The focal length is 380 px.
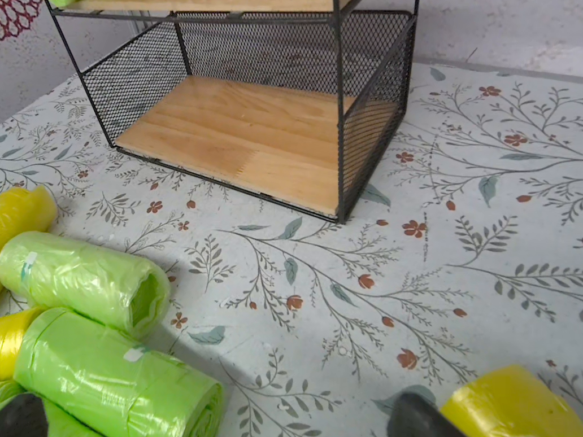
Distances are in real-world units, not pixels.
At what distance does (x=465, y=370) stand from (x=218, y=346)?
15.2 cm

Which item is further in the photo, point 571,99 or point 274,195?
point 571,99

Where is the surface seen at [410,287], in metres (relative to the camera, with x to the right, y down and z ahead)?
(0.079, 0.044, 0.289)

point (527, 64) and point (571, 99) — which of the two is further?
point (527, 64)

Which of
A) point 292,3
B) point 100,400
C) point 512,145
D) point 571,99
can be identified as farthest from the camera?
point 571,99

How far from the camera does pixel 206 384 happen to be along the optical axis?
0.210 meters

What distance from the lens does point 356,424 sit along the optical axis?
23.3 centimetres

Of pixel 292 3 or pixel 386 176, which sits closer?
pixel 292 3

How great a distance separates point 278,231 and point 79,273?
0.539 feet

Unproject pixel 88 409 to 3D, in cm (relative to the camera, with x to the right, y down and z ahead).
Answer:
(-11.6, 10.1, 20.1)

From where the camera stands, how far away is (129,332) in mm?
246

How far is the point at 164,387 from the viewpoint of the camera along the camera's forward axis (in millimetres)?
201

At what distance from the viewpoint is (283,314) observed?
0.922 ft

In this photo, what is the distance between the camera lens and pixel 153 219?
0.357m

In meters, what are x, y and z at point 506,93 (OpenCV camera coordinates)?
(0.207, -0.118, 0.423)

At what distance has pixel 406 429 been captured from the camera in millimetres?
98

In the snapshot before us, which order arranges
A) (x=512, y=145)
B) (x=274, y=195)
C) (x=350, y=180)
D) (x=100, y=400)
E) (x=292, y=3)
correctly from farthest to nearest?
(x=512, y=145)
(x=274, y=195)
(x=350, y=180)
(x=292, y=3)
(x=100, y=400)

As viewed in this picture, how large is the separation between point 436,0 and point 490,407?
0.441 meters

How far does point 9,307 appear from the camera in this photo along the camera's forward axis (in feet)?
0.991

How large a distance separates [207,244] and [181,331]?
0.261 feet

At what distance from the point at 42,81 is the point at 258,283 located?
2.081 ft

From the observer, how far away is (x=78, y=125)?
0.493 metres

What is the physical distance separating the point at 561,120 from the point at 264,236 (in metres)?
0.281
